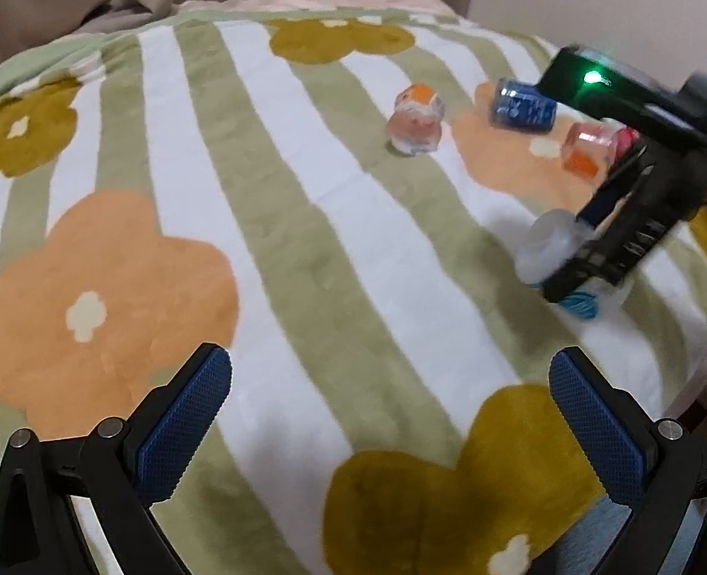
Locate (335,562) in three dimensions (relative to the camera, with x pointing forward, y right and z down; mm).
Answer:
(179, -15, 162)

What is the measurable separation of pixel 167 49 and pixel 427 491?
0.633m

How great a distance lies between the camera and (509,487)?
0.208 meters

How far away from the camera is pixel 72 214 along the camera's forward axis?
0.307 m

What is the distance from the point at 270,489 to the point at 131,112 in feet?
1.478

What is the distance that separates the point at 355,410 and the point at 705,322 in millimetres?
365

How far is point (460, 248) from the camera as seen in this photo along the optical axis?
0.314 m

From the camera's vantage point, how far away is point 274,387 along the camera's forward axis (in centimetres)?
23.9

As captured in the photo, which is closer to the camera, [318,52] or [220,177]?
[220,177]

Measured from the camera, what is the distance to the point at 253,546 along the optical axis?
17.9 cm

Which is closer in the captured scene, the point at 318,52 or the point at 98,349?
the point at 98,349

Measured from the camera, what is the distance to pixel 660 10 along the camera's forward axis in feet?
1.351

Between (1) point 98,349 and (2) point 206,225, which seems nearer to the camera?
(1) point 98,349

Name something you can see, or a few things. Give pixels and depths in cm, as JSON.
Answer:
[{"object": "blanket", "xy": [294, 207], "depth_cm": 32.6}]

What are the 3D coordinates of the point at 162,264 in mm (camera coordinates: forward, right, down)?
(286, -159, -16)

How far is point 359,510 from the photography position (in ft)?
0.650

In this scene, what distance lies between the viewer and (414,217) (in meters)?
0.329

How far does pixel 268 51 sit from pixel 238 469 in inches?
19.78
